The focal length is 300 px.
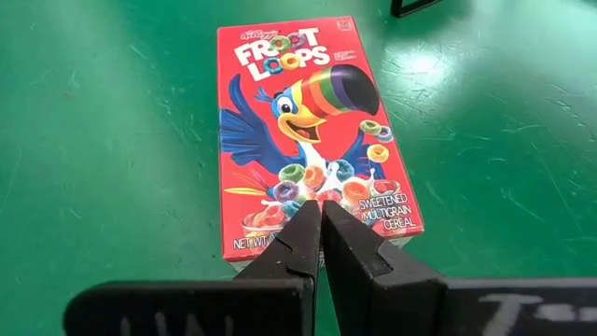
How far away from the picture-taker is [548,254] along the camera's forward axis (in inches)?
5.77

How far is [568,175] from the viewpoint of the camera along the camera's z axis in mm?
172

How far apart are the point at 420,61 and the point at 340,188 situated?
0.170m

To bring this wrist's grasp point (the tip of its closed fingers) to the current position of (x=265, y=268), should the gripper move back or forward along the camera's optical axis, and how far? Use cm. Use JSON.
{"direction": "back", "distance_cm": 4.7}

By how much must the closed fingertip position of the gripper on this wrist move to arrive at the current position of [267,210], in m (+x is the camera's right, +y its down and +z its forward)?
(-0.022, -0.002, 0.007)

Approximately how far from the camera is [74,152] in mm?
200

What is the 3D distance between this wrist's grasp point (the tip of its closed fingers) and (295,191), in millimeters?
18

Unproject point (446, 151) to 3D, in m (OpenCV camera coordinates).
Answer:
(0.092, -0.010, 0.186)

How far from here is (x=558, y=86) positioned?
0.215 m

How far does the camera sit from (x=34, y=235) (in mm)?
166

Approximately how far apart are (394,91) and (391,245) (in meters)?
0.171

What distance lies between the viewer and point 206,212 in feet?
0.556

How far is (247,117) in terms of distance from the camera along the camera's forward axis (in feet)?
0.455

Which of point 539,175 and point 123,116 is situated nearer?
point 539,175

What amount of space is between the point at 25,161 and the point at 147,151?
0.081 m

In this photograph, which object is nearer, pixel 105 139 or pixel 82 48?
pixel 105 139

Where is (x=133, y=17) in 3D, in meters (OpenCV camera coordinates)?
(-0.165, -0.152, 0.303)

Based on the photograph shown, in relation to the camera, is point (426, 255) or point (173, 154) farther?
point (173, 154)

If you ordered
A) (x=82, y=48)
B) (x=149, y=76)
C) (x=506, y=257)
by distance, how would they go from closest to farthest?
(x=506, y=257) → (x=149, y=76) → (x=82, y=48)

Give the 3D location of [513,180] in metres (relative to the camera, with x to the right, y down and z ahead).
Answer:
(0.123, 0.007, 0.172)

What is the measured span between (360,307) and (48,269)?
16.8cm

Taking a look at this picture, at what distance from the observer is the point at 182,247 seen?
0.519 feet

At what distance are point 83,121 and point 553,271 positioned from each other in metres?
0.297

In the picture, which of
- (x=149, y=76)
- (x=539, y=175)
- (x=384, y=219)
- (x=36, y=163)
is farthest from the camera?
(x=149, y=76)

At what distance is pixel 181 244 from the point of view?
159 millimetres

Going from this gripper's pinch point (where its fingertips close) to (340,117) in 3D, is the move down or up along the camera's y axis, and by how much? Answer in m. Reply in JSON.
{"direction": "up", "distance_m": 0.041}

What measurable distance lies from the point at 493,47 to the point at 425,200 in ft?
0.545
